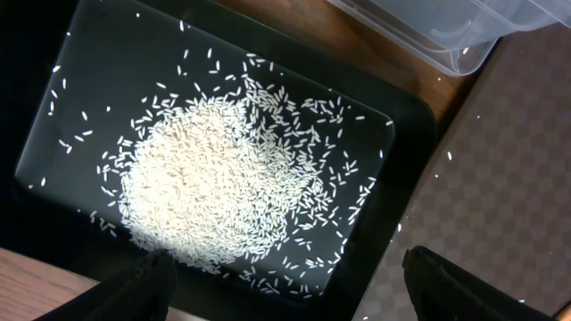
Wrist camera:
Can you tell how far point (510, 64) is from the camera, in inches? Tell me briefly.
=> Measured from the camera, point (510, 64) is 8.8 inches away.
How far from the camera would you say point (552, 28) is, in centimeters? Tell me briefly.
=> Point (552, 28) lies at roughly 22.4 centimeters from the camera.
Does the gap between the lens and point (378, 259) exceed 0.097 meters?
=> yes
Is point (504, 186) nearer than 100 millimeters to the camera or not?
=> no
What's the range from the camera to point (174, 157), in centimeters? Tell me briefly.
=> Relative to the camera, point (174, 157) sits at a depth of 21.4 centimeters.
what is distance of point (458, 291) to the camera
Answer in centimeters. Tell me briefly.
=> Along the camera's viewing axis, point (458, 291) is 6.6 centimeters out.
